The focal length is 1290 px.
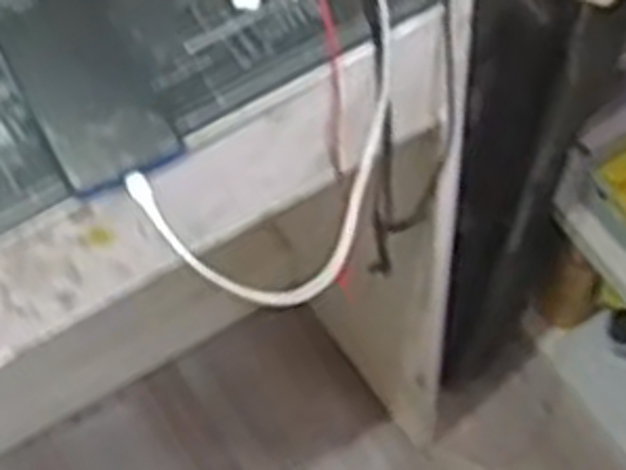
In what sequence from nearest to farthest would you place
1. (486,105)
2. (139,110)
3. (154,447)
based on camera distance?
1. (139,110)
2. (486,105)
3. (154,447)

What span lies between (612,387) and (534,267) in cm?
16.6

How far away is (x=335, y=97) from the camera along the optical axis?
0.848m

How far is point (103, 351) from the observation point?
154.5cm

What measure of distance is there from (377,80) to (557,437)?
29.41 inches

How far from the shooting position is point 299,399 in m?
1.550

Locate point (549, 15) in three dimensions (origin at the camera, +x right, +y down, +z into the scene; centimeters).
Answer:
(18.8, -17.4, 103.3)

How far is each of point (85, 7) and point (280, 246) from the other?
0.708m

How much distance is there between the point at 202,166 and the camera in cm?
86.2

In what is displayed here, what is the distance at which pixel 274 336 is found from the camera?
158.8 centimetres

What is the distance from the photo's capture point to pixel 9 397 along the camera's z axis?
1.502m

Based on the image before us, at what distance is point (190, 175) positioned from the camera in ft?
2.824

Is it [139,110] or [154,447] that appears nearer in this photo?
[139,110]

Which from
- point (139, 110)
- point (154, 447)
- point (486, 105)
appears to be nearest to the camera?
point (139, 110)

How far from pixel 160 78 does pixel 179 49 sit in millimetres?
26

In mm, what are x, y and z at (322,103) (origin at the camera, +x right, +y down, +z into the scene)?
(7, -86, 866)

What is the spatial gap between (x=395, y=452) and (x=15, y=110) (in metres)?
0.804

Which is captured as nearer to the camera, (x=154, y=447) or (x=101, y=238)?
(x=101, y=238)

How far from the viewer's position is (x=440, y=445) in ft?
4.870

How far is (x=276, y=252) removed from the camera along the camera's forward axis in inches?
60.60

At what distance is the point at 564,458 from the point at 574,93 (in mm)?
529

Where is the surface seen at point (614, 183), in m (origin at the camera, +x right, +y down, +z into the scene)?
(0.295, -0.051, 1.257)
